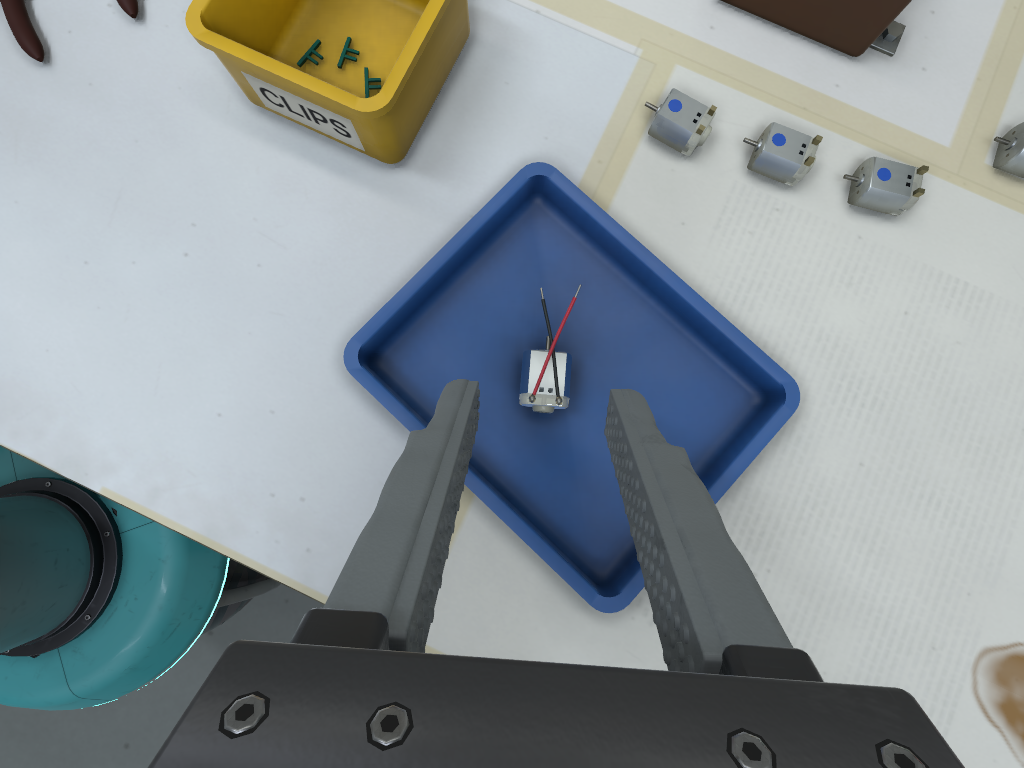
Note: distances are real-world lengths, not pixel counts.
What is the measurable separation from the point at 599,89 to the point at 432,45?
0.084 meters

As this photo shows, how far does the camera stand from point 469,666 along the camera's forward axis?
57 mm

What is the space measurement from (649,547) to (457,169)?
0.201 metres

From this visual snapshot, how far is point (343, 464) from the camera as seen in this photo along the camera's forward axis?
221mm

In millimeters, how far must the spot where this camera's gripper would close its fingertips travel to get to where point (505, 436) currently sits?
57

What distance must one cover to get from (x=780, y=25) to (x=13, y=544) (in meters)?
0.725

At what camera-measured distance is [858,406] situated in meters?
0.228

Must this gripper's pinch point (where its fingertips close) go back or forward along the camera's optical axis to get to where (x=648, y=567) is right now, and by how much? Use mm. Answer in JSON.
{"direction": "back", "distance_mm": 66}

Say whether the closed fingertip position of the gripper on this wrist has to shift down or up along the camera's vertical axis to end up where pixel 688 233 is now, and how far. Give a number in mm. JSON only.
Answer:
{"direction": "up", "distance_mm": 80}

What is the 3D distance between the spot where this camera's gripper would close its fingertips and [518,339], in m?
0.065

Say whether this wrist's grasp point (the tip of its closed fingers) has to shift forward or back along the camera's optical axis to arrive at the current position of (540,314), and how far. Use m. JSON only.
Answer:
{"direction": "forward", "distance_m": 0.060}

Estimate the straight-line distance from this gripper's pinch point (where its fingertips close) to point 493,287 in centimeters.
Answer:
8.3

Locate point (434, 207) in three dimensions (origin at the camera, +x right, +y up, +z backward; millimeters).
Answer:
(-37, 85, -236)

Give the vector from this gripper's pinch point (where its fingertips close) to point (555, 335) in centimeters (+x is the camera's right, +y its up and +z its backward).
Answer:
(1.0, 3.0, -5.9)

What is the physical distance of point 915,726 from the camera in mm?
53

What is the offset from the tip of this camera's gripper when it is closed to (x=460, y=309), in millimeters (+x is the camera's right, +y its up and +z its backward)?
(-34, 42, -59)

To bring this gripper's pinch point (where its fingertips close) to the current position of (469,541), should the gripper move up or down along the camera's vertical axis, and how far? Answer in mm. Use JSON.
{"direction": "down", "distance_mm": 62}

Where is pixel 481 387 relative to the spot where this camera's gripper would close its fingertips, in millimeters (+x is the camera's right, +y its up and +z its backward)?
(-24, 6, -55)

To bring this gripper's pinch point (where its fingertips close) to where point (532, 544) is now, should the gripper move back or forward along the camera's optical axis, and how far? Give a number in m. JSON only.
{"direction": "forward", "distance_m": 0.029}

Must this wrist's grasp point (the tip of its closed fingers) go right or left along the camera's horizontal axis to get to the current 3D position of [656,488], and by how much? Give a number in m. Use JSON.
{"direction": "right", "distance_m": 0.022}
